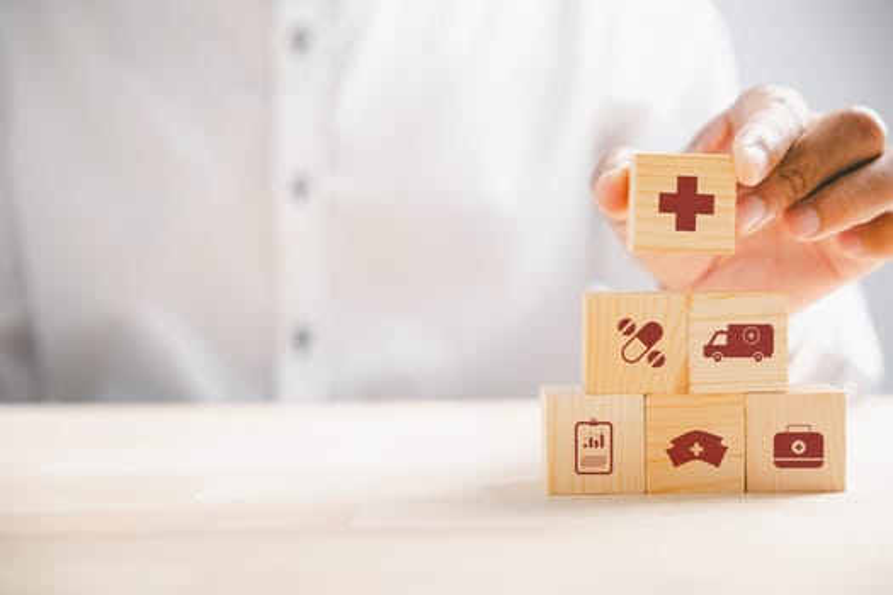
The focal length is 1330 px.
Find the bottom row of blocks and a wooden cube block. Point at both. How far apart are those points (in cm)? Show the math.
Bottom row of blocks: at (694, 441), depth ≈ 39.3 cm
Wooden cube block: at (681, 203), depth ≈ 38.9 cm
Difference across the image ≈ 7.0 cm
Depth difference = 39.3 − 38.9 = 0.4 cm
Total distance = √(difference across the image² + depth difference²) = √(7.0² + 0.4²) = 7.0 cm
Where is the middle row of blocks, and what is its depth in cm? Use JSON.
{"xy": [684, 342], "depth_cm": 39.2}
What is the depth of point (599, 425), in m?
0.394
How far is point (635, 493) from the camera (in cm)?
39.4
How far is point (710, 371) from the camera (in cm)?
39.2
